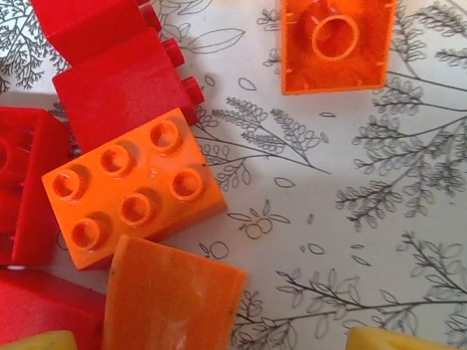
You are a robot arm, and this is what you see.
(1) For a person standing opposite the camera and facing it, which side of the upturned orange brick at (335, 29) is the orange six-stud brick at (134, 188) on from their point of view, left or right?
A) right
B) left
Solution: A
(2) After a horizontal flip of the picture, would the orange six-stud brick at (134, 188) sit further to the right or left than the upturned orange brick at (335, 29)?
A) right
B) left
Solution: A
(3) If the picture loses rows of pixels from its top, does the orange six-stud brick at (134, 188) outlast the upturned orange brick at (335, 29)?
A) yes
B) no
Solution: A
